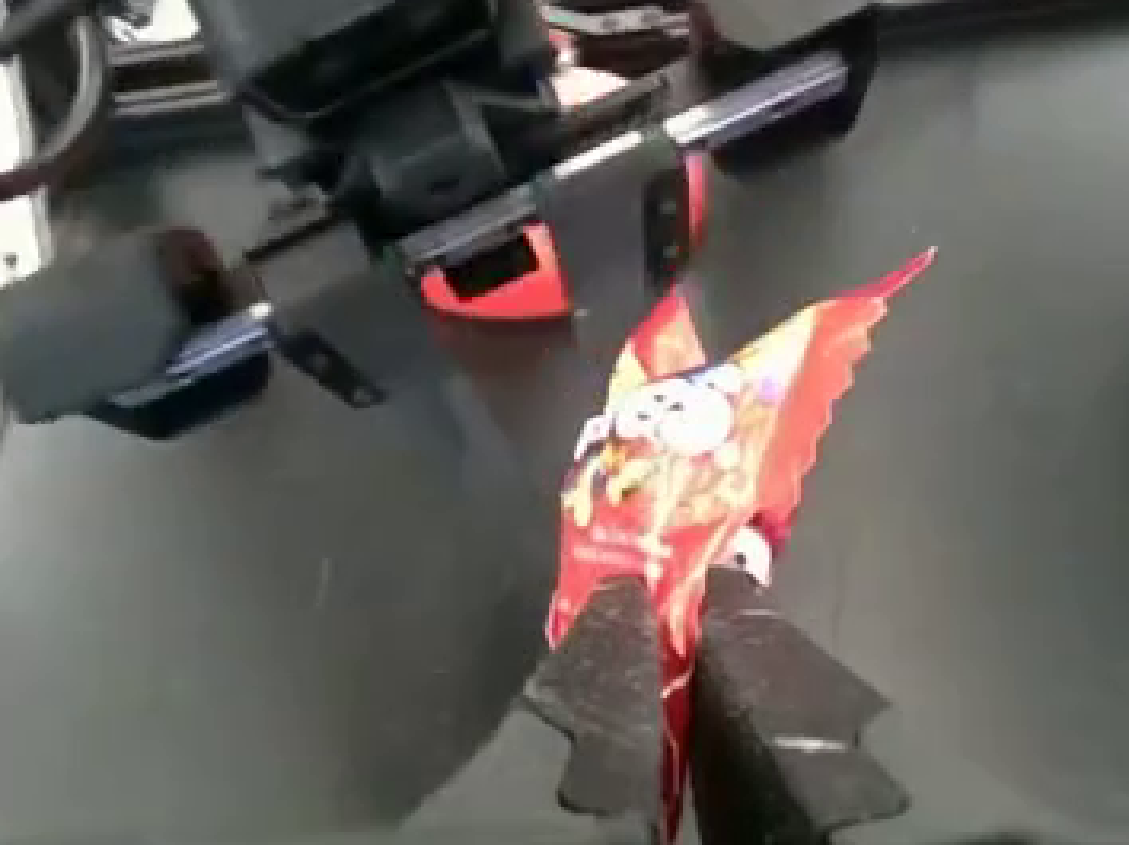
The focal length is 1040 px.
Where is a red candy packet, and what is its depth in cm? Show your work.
Location: (706, 432)
Opposite edges: (580, 442), (784, 534)
Span in pixels = √((784 - 580)² + (534 - 442)²) = 224 px
Actual span ≈ 2.5 cm
Depth = focal length × actual span / span in pixels = 1040 × 2.5 / 224 = 11.6 cm
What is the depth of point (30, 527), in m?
0.364
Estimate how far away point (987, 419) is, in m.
0.354
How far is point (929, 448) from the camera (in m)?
0.348
